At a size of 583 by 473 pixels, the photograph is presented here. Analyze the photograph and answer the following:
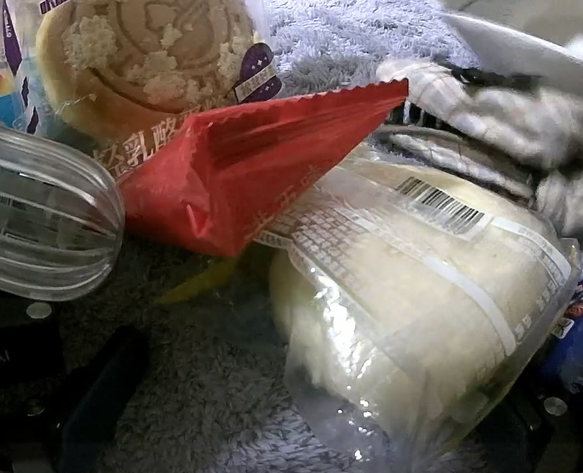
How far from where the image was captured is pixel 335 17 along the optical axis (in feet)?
0.702

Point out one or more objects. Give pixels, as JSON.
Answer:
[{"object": "red packet", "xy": [254, 164]}, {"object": "checked cloth", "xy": [514, 112]}, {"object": "dome", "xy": [12, 204]}]

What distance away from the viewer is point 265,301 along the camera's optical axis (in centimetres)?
10.0

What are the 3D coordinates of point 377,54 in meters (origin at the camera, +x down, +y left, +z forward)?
(-0.106, -0.050, 0.184)

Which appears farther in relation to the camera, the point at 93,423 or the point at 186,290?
the point at 186,290

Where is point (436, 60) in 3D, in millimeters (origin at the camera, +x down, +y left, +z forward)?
(-107, -88, 184)

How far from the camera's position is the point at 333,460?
0.241 ft

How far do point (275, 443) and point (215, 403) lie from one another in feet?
0.061

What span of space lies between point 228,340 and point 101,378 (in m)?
0.036

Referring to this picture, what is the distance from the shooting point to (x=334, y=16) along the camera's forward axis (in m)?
0.215

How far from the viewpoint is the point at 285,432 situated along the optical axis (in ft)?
0.256

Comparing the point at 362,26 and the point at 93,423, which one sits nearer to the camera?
the point at 93,423

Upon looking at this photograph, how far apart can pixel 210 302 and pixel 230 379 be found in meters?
0.024

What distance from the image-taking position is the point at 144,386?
8.4 centimetres

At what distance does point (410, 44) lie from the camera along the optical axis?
7.62 inches

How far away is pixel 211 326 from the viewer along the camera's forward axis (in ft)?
0.313

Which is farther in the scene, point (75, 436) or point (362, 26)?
point (362, 26)

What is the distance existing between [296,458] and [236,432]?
0.052ft
